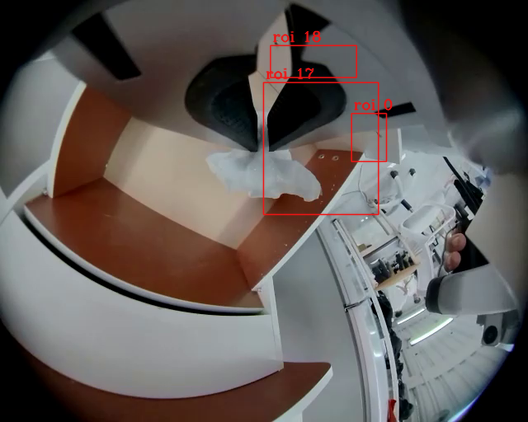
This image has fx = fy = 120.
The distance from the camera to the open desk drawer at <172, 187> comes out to 16.3 centimeters.
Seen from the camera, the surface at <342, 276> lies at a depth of 41.3 centimeters.
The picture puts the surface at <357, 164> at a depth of 14.9 centimeters.
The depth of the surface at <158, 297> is 7.5 centimeters.
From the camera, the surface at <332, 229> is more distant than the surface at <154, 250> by 79.7 centimeters.
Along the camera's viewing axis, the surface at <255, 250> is 20.8 centimeters out.
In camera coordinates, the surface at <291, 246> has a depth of 16.5 centimeters.
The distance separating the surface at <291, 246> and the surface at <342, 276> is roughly 42.9 centimeters.
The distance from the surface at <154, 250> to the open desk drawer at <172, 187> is 9.7 centimeters.
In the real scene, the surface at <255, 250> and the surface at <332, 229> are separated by 90.8 centimeters, point to point.
